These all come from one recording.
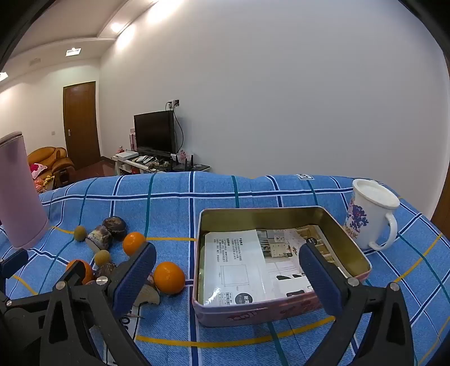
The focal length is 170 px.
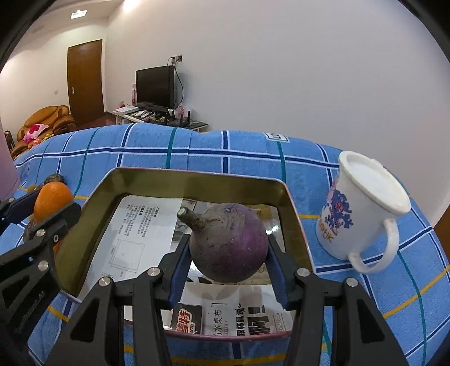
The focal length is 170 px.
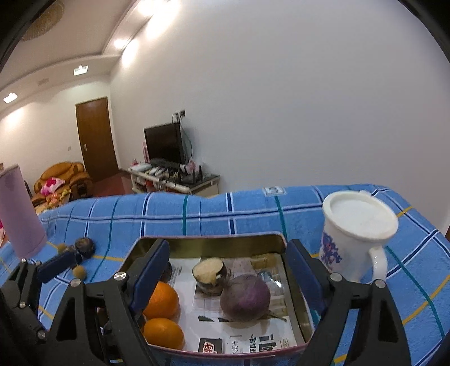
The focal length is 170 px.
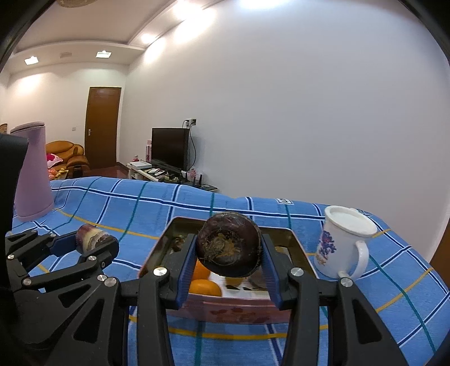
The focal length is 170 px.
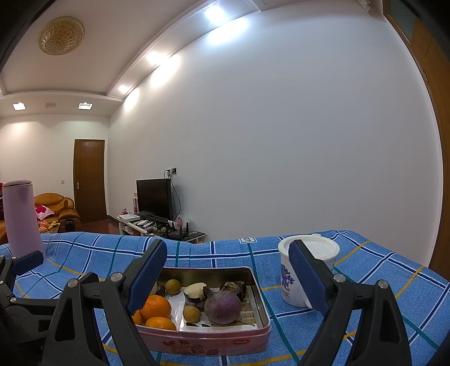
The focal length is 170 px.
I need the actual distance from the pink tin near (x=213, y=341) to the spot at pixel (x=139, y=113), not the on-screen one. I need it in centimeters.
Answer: around 314.9 cm
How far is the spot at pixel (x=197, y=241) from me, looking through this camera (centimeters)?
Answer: around 163.2 cm
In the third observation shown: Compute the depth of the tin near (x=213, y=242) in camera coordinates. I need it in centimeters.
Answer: around 22.4 cm
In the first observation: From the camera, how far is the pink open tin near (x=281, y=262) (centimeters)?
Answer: around 21.6 cm
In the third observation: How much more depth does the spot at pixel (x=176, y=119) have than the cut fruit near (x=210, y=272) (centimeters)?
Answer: around 151.3 cm
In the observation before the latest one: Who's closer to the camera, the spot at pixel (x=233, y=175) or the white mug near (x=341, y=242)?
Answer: the white mug near (x=341, y=242)
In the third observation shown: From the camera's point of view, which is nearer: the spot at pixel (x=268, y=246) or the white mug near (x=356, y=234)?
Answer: the white mug near (x=356, y=234)
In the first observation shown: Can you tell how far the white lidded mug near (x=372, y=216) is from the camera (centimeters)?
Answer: around 19.5 cm
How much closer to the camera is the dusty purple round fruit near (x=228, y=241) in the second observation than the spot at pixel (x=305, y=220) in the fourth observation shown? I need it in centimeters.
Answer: 24.1 cm
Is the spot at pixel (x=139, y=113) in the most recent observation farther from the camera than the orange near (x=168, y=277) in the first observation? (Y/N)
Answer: Y
